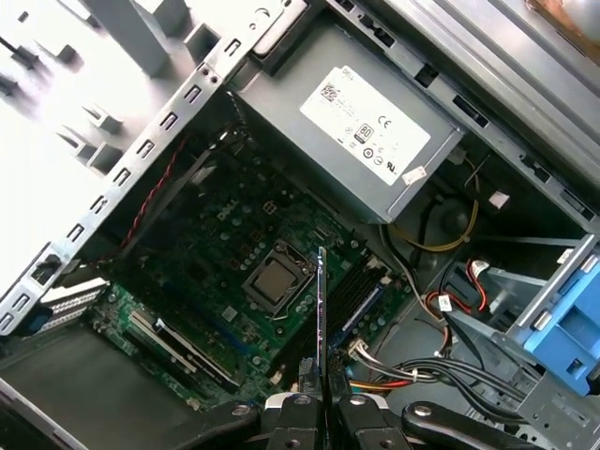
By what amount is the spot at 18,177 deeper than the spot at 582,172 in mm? 159 mm
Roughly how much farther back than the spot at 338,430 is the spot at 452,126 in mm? 137 mm
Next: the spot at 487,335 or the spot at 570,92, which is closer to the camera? The spot at 487,335
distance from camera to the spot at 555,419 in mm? 241 mm
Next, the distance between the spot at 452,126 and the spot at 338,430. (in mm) 206 mm
